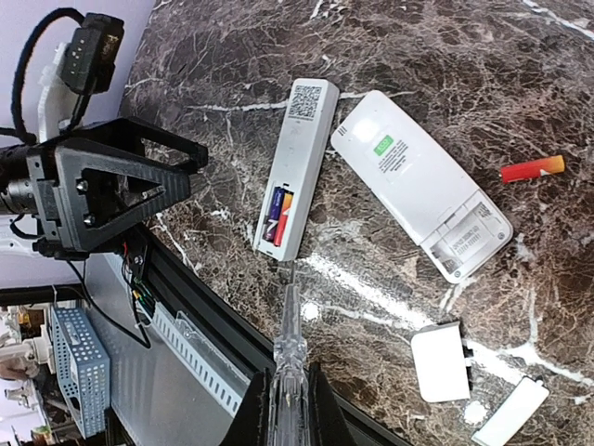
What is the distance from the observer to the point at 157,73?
0.44 m

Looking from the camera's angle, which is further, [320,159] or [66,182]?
[320,159]

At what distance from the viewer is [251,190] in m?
0.30

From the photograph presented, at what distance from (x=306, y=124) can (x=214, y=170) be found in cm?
13.8

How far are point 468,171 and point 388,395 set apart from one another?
17.4cm

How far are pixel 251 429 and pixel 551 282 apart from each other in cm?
19.2

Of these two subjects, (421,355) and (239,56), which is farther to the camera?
(239,56)

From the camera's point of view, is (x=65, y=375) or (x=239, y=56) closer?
(x=239, y=56)

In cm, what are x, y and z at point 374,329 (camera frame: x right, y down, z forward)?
(6.5, 7.9, 22.3)

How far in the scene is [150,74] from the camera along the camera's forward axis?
450 mm

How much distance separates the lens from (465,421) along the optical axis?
0.17m

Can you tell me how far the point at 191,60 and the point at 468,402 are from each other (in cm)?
47.3

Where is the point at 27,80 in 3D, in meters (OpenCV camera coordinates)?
(-0.471, -0.258, 0.399)

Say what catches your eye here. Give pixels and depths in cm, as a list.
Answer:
- loose red battery (531, 168): 15.0 cm

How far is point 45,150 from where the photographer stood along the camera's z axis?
14.4 centimetres

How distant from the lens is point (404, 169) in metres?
0.19

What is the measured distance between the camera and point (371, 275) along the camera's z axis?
0.23 meters

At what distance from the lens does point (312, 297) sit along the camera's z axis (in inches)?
10.16
